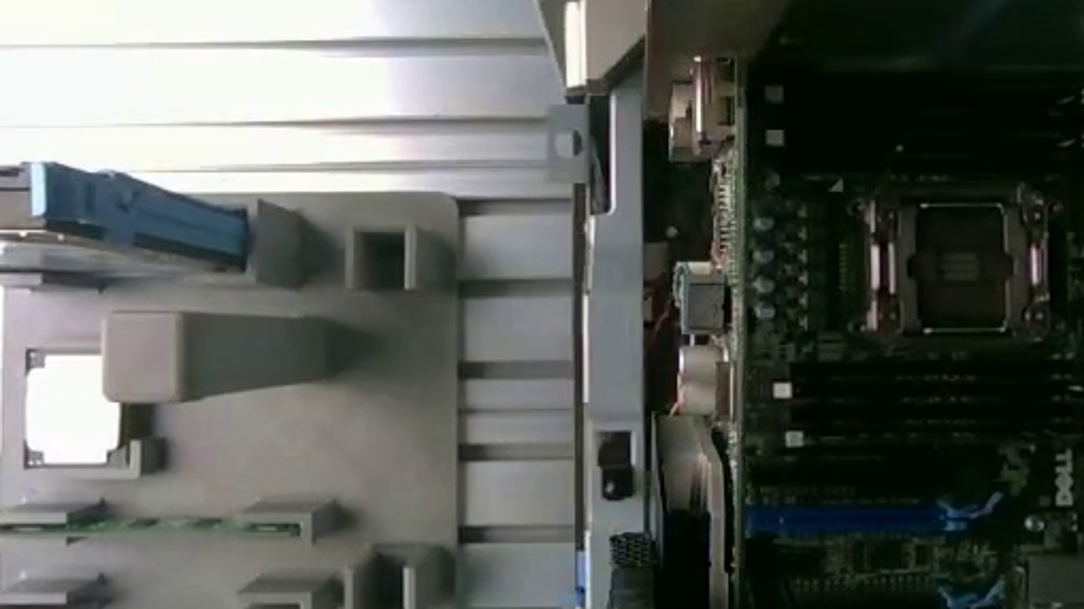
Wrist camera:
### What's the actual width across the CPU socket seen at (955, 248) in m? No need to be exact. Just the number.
0.08

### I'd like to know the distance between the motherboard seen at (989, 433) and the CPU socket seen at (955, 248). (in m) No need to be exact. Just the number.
0.09

